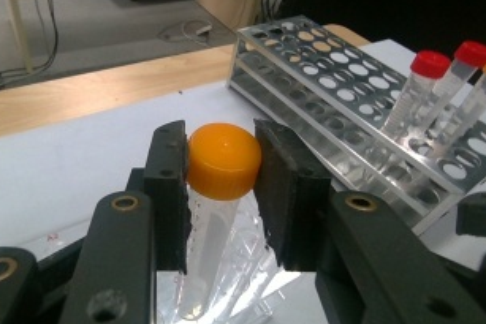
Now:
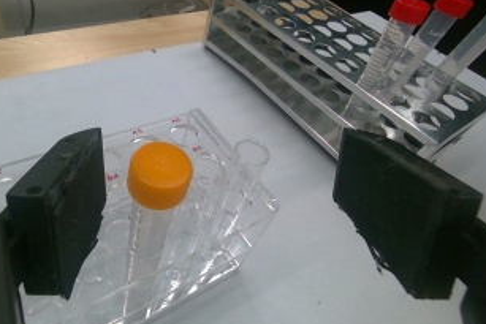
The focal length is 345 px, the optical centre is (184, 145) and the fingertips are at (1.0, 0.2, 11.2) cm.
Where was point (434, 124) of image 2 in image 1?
[460, 171]
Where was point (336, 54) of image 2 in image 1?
[358, 98]
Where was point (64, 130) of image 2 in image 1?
[102, 177]
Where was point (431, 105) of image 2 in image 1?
[455, 150]
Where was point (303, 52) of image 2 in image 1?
[325, 97]
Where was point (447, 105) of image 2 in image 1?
[472, 150]
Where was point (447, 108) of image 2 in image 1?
[472, 153]
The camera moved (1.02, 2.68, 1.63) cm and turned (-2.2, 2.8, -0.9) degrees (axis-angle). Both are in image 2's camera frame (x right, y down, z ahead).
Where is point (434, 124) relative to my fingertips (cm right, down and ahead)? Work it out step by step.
Same point in image 1: (460, 171)
Lens distortion: small
Corrected for the turn = (460, 171) rotated by (2.2, -2.8, 0.9) degrees = (432, 161)
Shift in y = 161 − 124 = 37 px
Pixels from centre = 161 − 145 = 16 px
Depth = (focal length × move down − pixels from centre × move ahead) ÷ shift = (345 × 2.68 − 16 × 1.63) ÷ 37 = (924.6 − 26.08) ÷ 37 = 898.52 ÷ 37 = 24.3 cm
Right of the camera ≈ 17.8 cm
Down from the camera ≈ -1.5 cm
From the fingertips = (right, down, depth) − fingertips = (17.8, -1.5, 24.3) − (1.0, 0.2, 11.2) = (16.8, -1.7, 13.1) cm
Is that point where the fingertips would close? no
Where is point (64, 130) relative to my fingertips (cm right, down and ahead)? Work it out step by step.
Same point in image 1: (102, 177)
Lens distortion: small
Corrected for the turn = (102, 177) rotated by (2.2, -2.8, 0.9) degrees = (84, 163)
Shift in y = 163 − 130 = 33 px
Pixels from centre = 163 − 145 = 18 px
Depth = (focal length × move down − pixels from centre × move ahead) ÷ shift = (345 × 2.68 − 18 × 1.63) ÷ 33 = (924.6 − 29.34) ÷ 33 = 895.26 ÷ 33 = 27.1 cm
Right of the camera = (x − centre x) × depth ÷ focal length = (64 − 184) × 27.1 ÷ 345 = -9.4 cm
Down from the camera = (y − centre y) × depth ÷ focal length = (130 − 145) × 27.1 ÷ 345 = -1.2 cm
From the fingertips = (right, down, depth) − fingertips = (-9.4, -1.2, 27.1) − (1.0, 0.2, 11.2) = (-10.4, -1.4, 15.9) cm
Is that point where the fingertips would close? no
